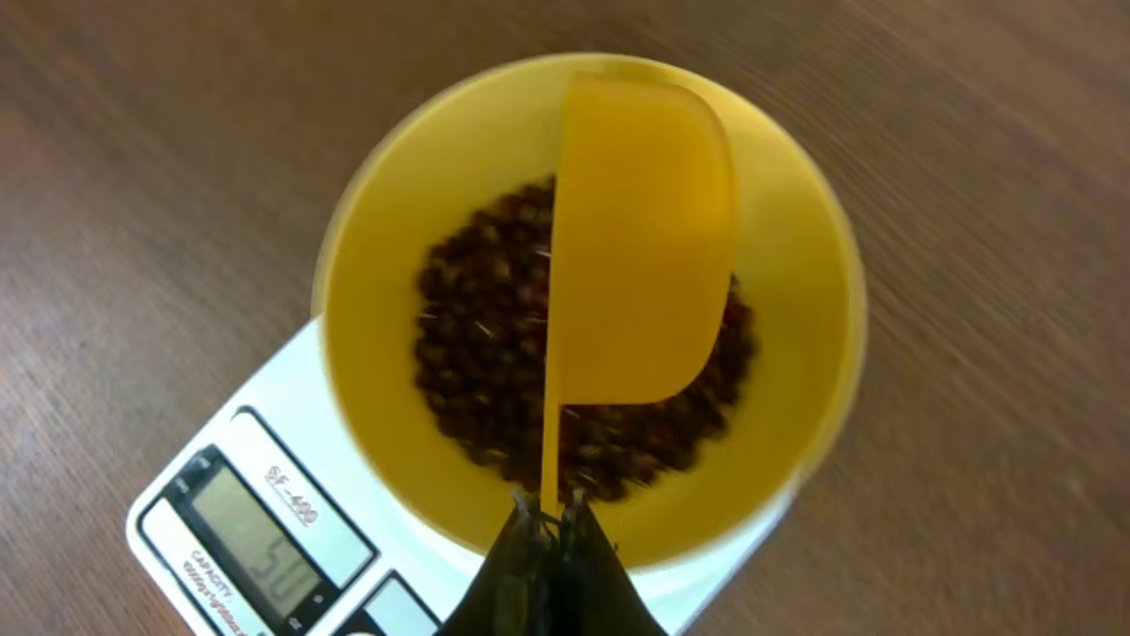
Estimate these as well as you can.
Question: If I push the display at pixel column 269, row 557 from its left side, will it move away from the centre or toward the centre of the photo?
Options: away from the centre | toward the centre
Answer: toward the centre

Question: If a laser dot intended for the display at pixel column 269, row 557 fell on the yellow scoop at pixel column 629, row 149, would the dot be off to the left or right of where it should be?
Options: left | right
Answer: right

Question: A graduated filter darkens the photo progressively toward its top edge. Which of the yellow scoop at pixel column 629, row 149 or the display at pixel column 269, row 557 gets darkened more?
Options: the yellow scoop | the display
Answer: the yellow scoop

Question: Assuming they are the same real size, which would fill more of this camera's frame, the yellow scoop at pixel column 629, row 149 or the display at pixel column 269, row 557?
Options: the yellow scoop | the display
Answer: the yellow scoop

